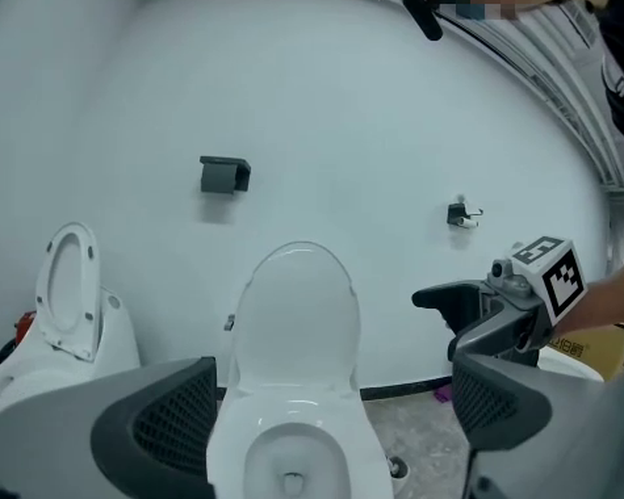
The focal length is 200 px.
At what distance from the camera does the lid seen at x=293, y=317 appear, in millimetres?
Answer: about 535 mm
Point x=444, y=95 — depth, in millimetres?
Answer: about 851 mm
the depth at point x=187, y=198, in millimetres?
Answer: about 781 mm
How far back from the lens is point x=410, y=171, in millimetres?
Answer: about 850 mm
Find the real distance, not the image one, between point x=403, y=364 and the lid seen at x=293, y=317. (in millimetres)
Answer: about 774 mm
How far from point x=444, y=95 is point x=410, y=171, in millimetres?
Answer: about 620 mm
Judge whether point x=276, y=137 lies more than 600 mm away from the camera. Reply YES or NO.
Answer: YES
